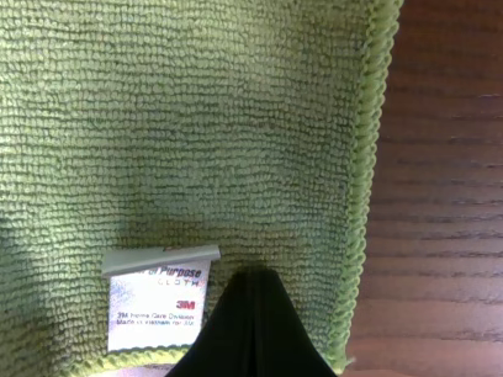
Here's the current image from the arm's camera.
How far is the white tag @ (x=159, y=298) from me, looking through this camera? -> 0.088 metres
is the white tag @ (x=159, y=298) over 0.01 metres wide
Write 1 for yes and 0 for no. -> 1
